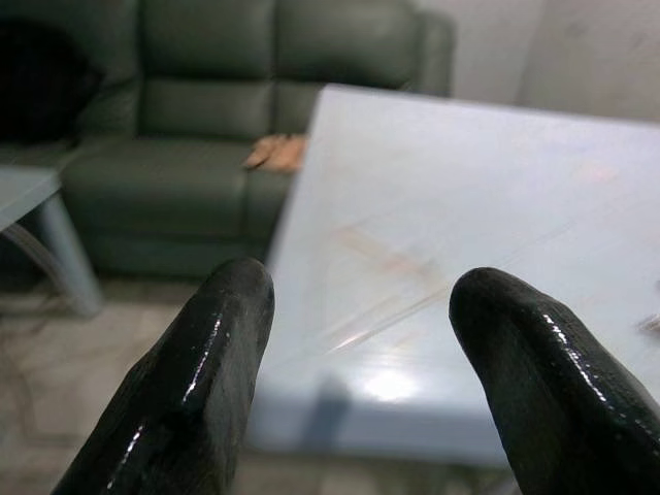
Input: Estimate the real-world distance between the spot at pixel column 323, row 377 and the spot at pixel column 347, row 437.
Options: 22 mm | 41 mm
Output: 41 mm
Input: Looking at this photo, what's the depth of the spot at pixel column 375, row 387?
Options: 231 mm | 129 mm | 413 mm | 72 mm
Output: 231 mm
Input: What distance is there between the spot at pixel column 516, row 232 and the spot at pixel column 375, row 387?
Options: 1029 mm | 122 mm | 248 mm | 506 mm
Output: 248 mm
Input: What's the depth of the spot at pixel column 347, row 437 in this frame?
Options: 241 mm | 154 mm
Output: 241 mm
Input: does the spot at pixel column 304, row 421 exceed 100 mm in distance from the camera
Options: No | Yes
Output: Yes
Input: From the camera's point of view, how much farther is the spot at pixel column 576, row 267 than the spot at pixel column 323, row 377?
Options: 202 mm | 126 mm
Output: 126 mm
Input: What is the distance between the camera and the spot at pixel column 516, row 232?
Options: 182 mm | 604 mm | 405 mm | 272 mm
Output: 405 mm
